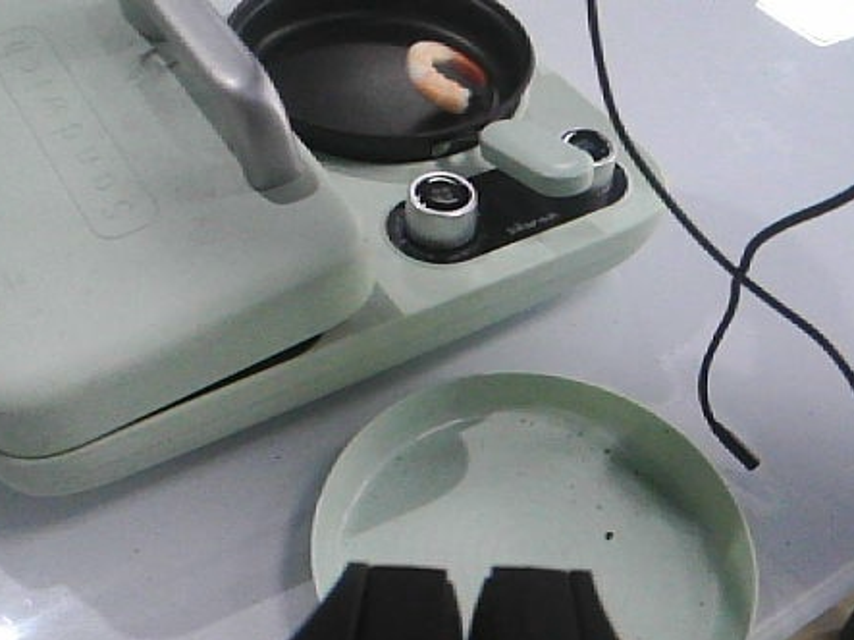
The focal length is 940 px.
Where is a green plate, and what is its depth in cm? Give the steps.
Location: (479, 473)
Opposite edges: (343, 449), (755, 597)
Size in pixels = √((755 − 343)² + (597 − 449)²) = 438 px
True size ≈ 18.4 cm
Depth = focal length × true size / size in pixels = 940 × 18.4 / 438 = 39.5 cm
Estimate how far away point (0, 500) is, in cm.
40.8
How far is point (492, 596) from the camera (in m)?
0.105
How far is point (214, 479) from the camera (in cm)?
42.2
